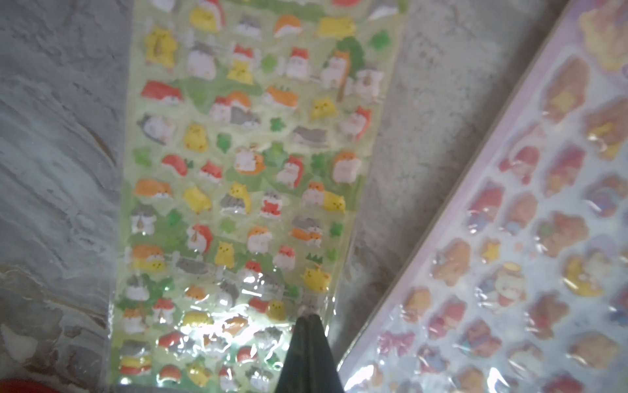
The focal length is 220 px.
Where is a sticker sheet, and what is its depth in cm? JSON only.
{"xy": [260, 81], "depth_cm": 8.5}
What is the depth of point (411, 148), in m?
0.085
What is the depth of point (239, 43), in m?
0.083
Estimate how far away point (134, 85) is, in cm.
9.0
